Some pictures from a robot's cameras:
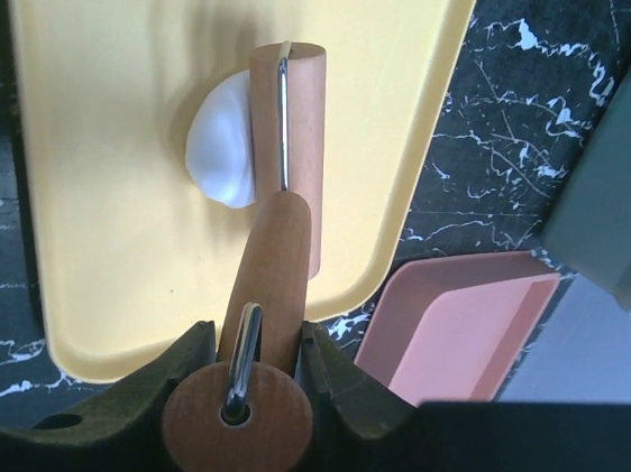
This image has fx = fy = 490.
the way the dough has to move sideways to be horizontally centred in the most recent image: right.
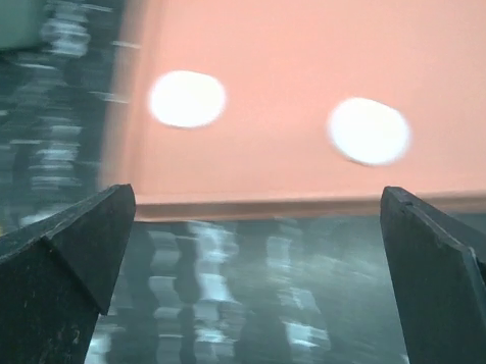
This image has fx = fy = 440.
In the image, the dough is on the right.
